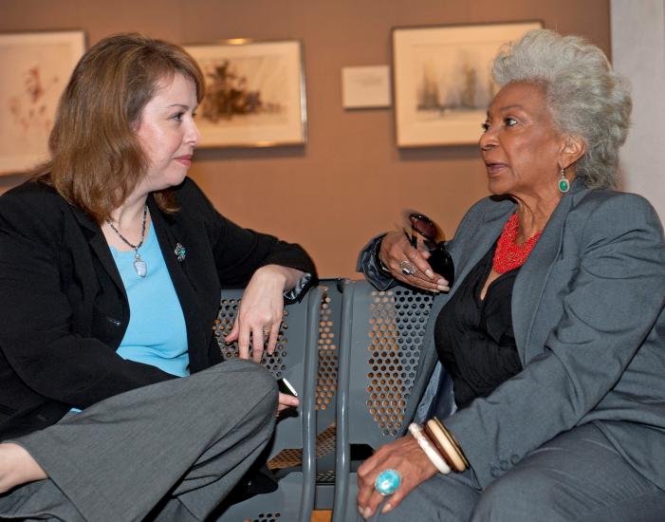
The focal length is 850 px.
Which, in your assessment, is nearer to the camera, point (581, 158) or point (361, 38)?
point (581, 158)

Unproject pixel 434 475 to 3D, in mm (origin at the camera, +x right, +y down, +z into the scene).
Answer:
(252, 533, 2098)

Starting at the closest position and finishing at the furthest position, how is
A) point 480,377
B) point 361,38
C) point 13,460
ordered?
point 13,460 < point 480,377 < point 361,38

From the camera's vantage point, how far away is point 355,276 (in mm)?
7078

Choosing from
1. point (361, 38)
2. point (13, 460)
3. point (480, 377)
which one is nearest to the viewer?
point (13, 460)

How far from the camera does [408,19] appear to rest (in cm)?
684

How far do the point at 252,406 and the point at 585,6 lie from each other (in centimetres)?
575

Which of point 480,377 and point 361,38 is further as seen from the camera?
point 361,38

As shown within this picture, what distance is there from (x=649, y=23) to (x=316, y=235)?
3302 mm

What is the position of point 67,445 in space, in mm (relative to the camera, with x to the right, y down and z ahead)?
(-593, 413, 1894)

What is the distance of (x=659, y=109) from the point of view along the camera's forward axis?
4406 millimetres

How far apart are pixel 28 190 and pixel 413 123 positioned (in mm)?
4869

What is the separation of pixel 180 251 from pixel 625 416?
1.36 m

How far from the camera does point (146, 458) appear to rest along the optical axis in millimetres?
1923

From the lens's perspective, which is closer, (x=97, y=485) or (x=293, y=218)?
(x=97, y=485)

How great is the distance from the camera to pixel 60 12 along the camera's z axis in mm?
7012

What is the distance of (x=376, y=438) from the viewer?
2.54m

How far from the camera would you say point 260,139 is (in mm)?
6941

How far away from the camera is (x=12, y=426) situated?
2111 mm

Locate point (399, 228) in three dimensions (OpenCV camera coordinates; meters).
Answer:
(0.22, -0.11, 2.74)

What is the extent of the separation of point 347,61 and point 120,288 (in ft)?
16.1

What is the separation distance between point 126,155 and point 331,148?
4.62 m

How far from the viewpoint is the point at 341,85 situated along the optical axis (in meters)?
6.89
